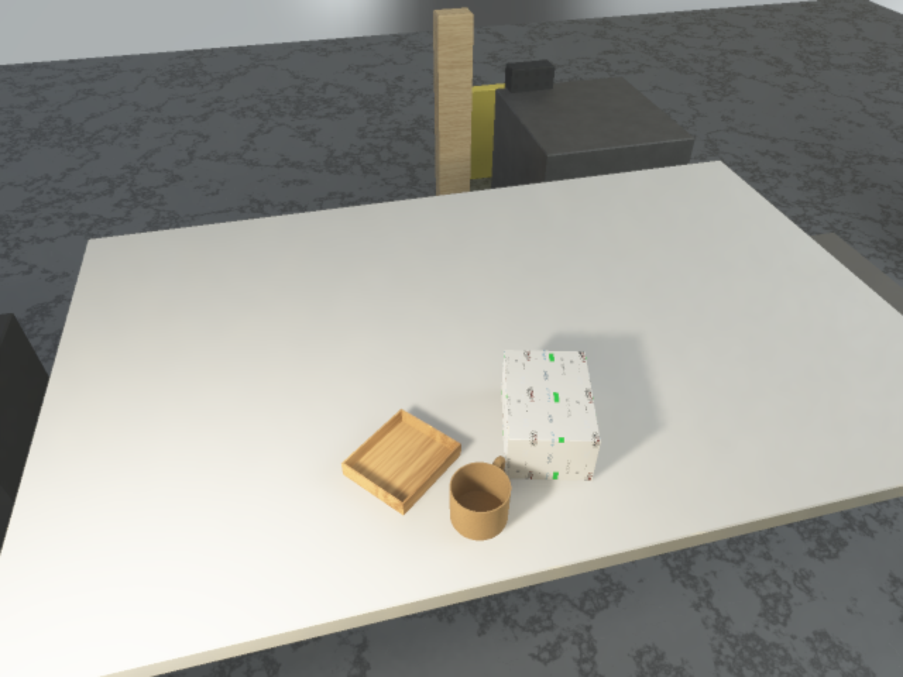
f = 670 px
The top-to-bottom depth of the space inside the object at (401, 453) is 21 millimeters.
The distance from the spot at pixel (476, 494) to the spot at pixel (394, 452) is 123 millimeters.
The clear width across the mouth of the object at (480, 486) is 67 millimeters.
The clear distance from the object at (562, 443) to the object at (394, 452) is 56 millimeters.
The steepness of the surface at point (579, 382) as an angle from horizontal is 0°.
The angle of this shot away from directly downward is 48°.
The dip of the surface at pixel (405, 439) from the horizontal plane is 0°.
